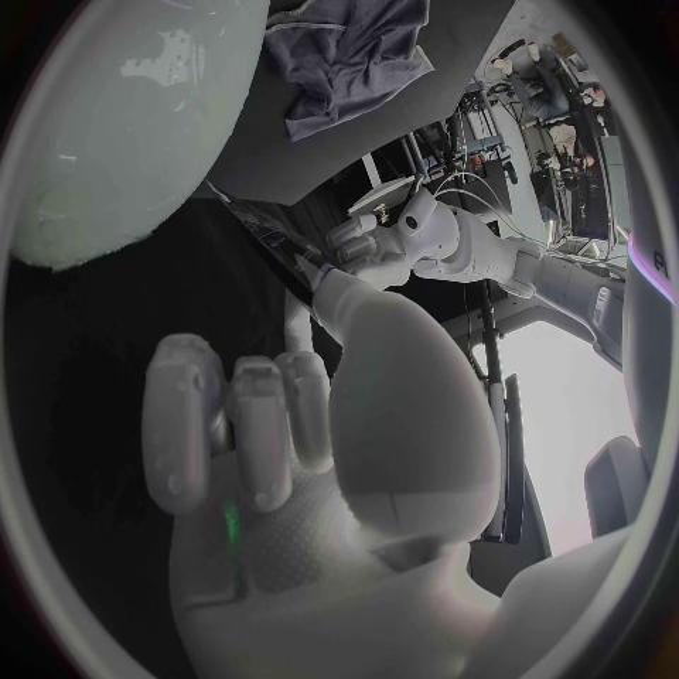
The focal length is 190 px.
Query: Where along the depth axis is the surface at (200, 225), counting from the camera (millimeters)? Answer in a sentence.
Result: From the lens, the surface at (200, 225) is about 564 millimeters away.
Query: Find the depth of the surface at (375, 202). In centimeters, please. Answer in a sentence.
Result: The surface at (375, 202) appears at a camera distance of 145 centimeters.
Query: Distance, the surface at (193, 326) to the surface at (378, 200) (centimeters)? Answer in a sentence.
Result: The direct distance between the surface at (193, 326) and the surface at (378, 200) works out to 151 centimeters.
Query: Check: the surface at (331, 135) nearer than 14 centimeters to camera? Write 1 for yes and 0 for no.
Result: 0
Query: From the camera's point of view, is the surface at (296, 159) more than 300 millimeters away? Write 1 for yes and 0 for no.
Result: 1
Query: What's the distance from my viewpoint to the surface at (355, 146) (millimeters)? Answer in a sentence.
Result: From the lens, the surface at (355, 146) is about 425 millimeters away.
